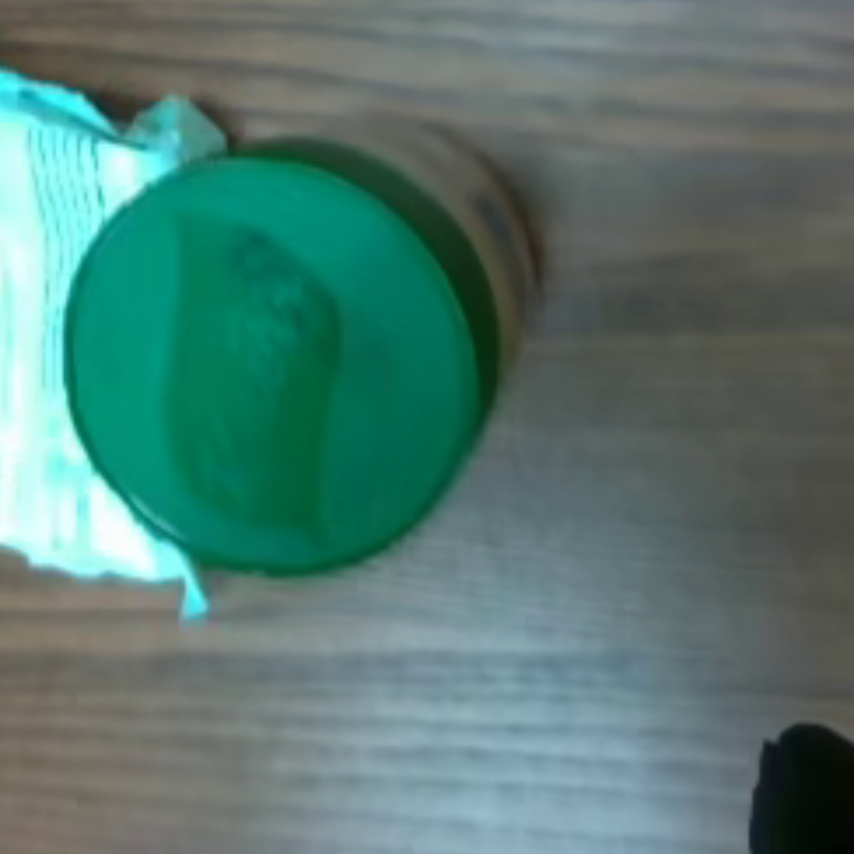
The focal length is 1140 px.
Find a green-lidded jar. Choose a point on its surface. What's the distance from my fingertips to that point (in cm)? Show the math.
Where the fingertips would meet: pixel (289, 779), depth ≈ 9.5 cm
Green-lidded jar: pixel (306, 281), depth ≈ 16.4 cm
Forward = object depth - fingertip depth = 16.4 - 9.5 = 6.9 cm
Right of the fingertips ≈ 0.2 cm
Down from the fingertips ≈ -4.6 cm
Total distance = sqrt(forward^2 + right^2 + down^2) = sqrt(6.9^2 + 0.2^2 + (-4.6)^2) = 8.3 cm
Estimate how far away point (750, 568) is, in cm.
23.7
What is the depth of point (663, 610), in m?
0.24
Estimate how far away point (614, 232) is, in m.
0.23
